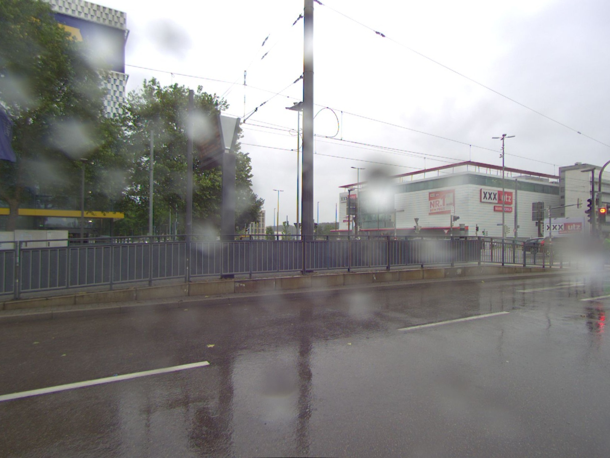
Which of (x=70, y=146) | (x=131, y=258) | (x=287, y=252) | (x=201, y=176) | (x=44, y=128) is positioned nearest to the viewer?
(x=131, y=258)

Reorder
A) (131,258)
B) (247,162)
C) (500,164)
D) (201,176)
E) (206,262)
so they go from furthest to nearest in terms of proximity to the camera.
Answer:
(500,164) > (247,162) > (201,176) > (206,262) > (131,258)

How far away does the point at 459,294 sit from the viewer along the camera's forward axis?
12.4 m

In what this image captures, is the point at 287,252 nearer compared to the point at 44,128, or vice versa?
the point at 287,252

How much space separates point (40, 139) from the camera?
94.6ft

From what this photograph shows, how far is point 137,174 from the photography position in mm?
34253

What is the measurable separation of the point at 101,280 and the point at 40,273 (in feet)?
3.15

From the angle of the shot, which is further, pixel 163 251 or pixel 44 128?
pixel 44 128

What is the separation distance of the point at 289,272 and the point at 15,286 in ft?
17.6

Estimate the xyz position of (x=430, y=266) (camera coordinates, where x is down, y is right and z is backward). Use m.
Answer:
(1.12, 3.84, -11.57)

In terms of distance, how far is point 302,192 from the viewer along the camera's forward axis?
32.1ft

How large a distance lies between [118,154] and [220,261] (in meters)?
27.8

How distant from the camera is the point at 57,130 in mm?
28628

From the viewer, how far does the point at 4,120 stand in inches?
1090

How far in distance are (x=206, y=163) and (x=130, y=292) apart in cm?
357

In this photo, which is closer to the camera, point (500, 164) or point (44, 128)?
point (44, 128)

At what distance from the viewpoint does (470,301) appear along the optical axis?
12.8m

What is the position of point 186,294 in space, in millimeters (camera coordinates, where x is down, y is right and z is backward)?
(1259, -2399, -7514)

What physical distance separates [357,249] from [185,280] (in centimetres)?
467

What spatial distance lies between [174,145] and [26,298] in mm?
38603

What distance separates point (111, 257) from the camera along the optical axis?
7028mm

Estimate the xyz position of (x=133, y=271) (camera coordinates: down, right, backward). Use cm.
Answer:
(80, -331, -716)

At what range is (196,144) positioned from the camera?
31.4ft
